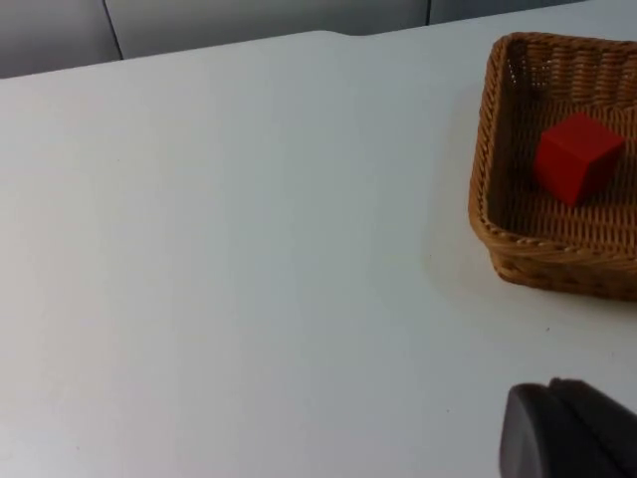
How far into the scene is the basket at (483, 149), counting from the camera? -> I'd say 50.3cm.
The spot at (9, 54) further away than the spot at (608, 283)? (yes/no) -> yes
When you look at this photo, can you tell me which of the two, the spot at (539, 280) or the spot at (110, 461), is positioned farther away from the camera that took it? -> It would be the spot at (539, 280).
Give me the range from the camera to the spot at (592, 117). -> It's about 61.0cm away.
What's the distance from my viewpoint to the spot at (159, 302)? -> About 49.3cm.
